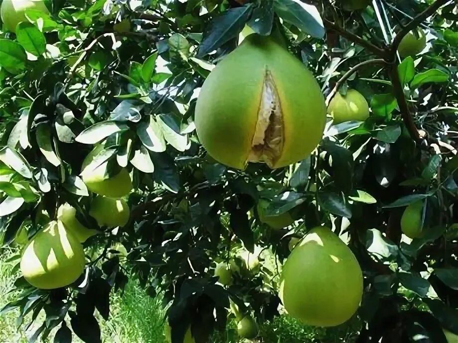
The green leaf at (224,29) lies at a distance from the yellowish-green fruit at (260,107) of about 137 millimetres.
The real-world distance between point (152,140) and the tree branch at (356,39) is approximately 383 millimetres.
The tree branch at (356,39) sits 1185 millimetres from the camera.
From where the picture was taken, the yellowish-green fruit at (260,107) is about 899 millimetres away.
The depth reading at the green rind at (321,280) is 1086 millimetres.
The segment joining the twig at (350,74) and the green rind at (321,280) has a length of 371 millimetres.
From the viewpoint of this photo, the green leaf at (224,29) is 965 millimetres away.
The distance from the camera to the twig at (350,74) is 1237 millimetres.
